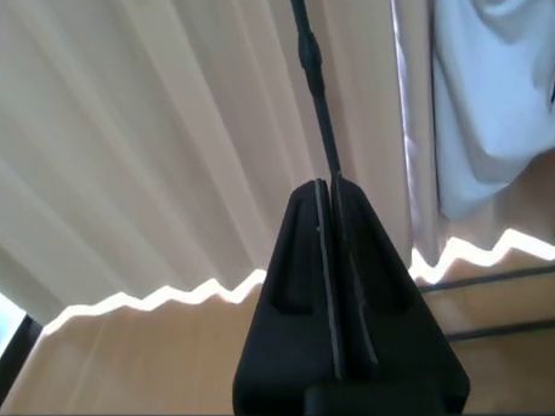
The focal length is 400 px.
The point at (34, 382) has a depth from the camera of 146 centimeters.
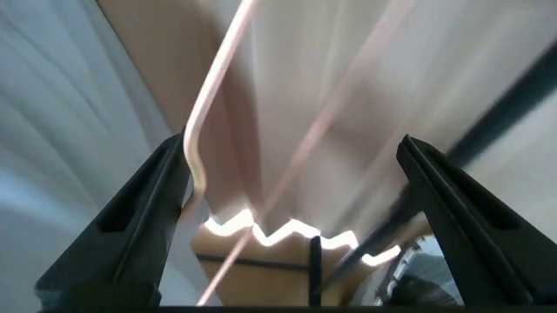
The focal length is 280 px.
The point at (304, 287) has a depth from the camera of 93 centimeters.
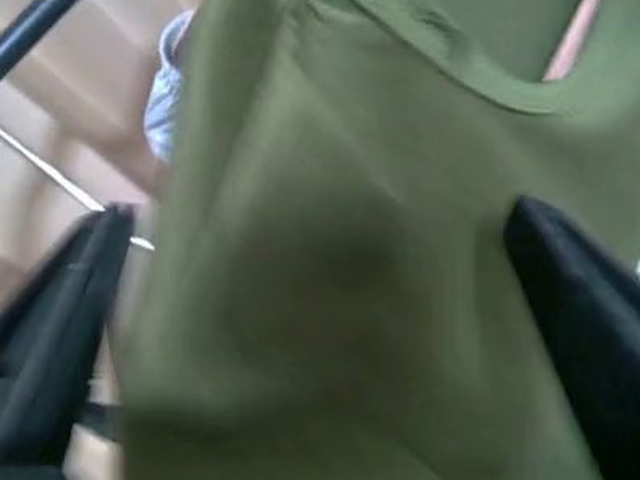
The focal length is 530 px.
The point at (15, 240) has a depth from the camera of 64 centimeters.
